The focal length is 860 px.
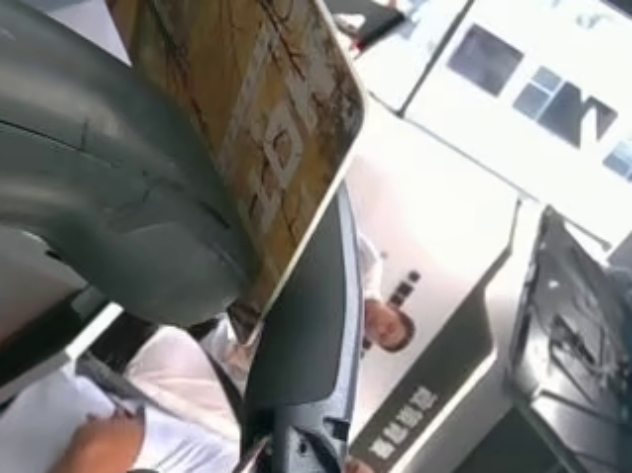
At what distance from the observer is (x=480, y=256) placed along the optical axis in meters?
5.62

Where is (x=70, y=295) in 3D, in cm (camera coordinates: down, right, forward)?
(8.0, -33.2, 112.6)

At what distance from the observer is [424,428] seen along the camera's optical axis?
6.10m

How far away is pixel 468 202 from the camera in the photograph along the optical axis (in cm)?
583.2

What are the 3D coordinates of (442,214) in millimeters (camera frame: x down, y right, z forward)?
(-126, 803, 5662)

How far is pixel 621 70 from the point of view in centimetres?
566.5

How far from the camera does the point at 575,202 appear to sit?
5981mm

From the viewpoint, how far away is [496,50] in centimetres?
592.6

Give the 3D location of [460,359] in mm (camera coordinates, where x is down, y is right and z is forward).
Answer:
(843, 971, 5856)

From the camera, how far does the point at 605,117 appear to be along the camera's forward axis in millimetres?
5773

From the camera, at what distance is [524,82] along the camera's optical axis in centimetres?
590.9

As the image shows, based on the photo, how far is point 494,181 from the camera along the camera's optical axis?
6117 mm
